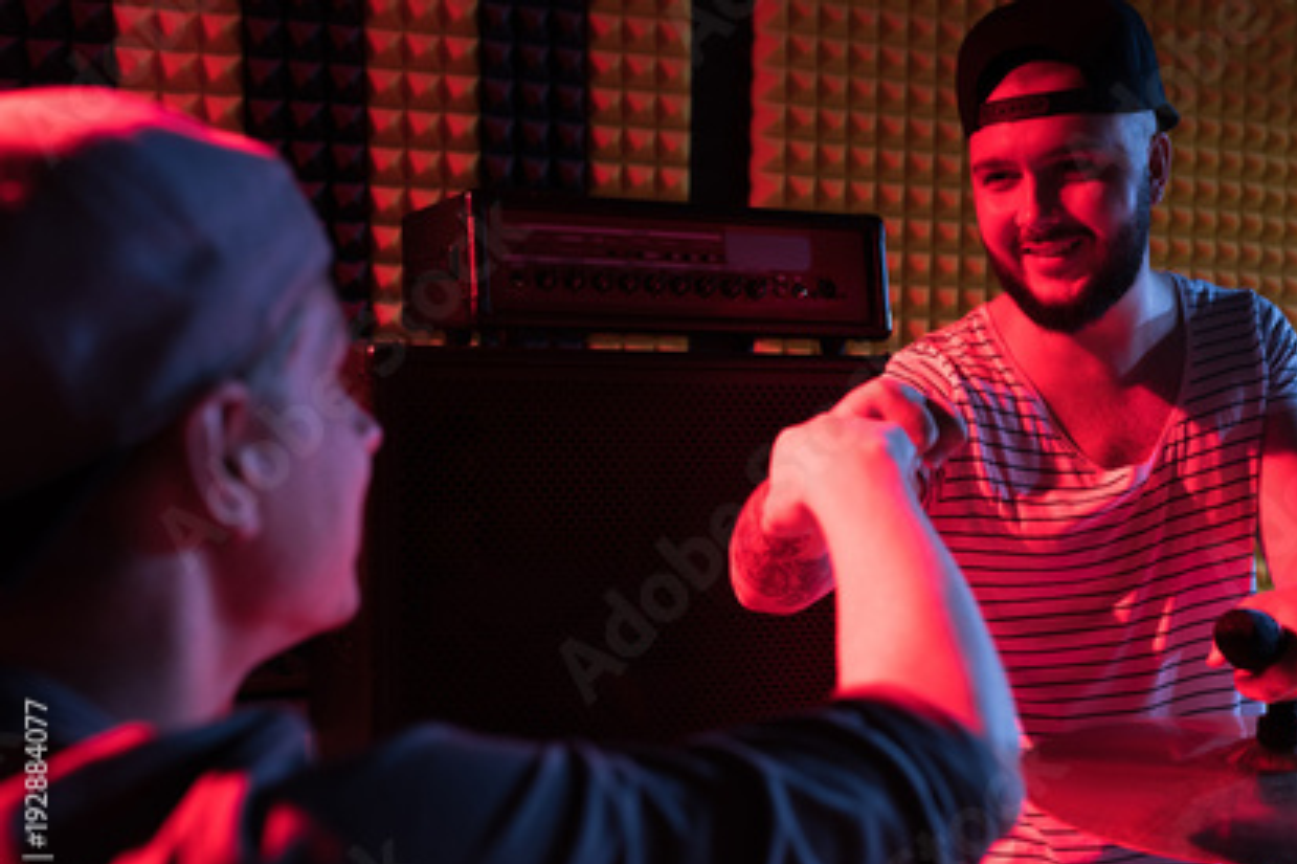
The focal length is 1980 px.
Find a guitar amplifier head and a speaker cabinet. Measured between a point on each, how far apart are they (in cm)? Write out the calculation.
Guitar amplifier head: at (642, 271), depth ≈ 246.9 cm
Speaker cabinet: at (579, 541), depth ≈ 238.3 cm
Difference in the image plane ≈ 34.3 cm
Depth difference = 246.9 - 238.3 = 8.6 cm
Distance = sqrt(difference in the image plane^2 + depth difference^2) = sqrt(34.3^2 + 8.6^2) = 35.4 cm
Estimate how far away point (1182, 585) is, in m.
2.424
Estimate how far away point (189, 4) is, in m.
2.944
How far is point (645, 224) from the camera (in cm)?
247.4
